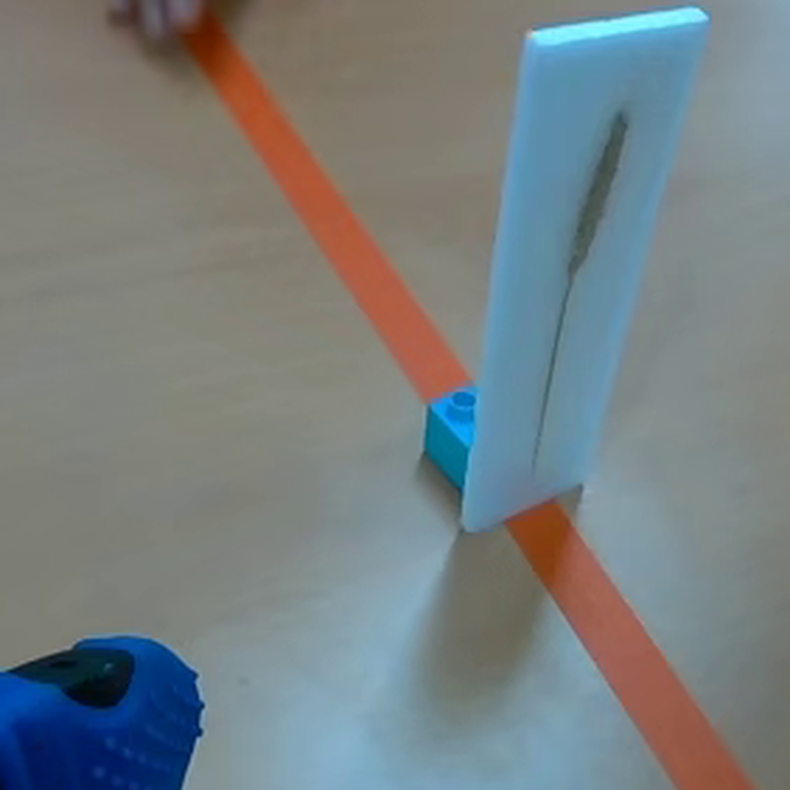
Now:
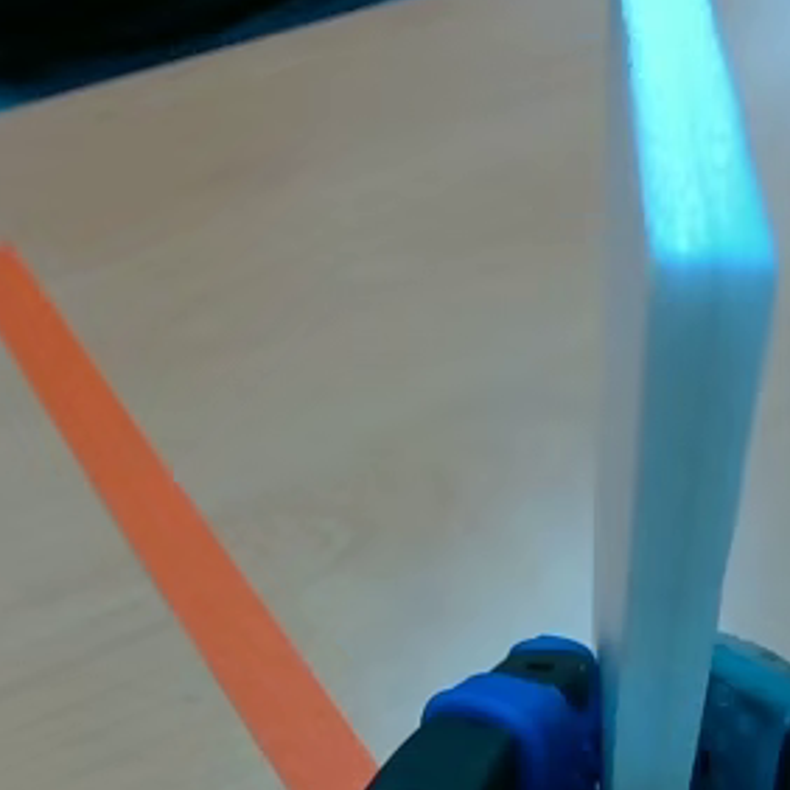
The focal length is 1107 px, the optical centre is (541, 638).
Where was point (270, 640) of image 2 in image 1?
[386, 275]
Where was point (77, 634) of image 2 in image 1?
[252, 246]
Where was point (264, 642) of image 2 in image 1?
[382, 275]
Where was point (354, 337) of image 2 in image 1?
[452, 104]
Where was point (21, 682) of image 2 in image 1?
[214, 266]
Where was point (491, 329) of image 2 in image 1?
hidden
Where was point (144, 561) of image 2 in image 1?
[299, 213]
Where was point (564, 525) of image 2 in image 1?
hidden
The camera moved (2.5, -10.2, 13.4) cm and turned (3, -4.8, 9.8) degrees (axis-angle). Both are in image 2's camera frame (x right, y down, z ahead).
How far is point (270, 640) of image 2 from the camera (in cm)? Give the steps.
In image 1: (386, 275)
Lens distortion: small
Without the rotation = (386, 275) rotated by (-3, 4.8, -9.8) degrees = (428, 364)
Parallax in y = 364 - 640 = -276 px
Pixels from centre = 364 - 638 = -274 px
Depth = (focal length * move down - pixels from centre * move ahead) / parallax = (1107 * (-10.2) - (-274) * 13.4) / (-276) = (-11291.4 - (-3671.6)) / (-276) = -7619.8 / (-276) = 27.6 cm
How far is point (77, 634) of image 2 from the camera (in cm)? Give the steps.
In image 1: (252, 246)
Lens distortion: small
Without the rotation = (252, 246) rotated by (-3, 4.8, -9.8) degrees = (297, 362)
Parallax in y = 362 - 634 = -272 px
Pixels from centre = 362 - 638 = -276 px
Depth = (focal length * move down - pixels from centre * move ahead) / parallax = (1107 * (-10.2) - (-276) * 13.4) / (-272) = (-11291.4 - (-3698.4)) / (-272) = -7593 / (-272) = 27.9 cm
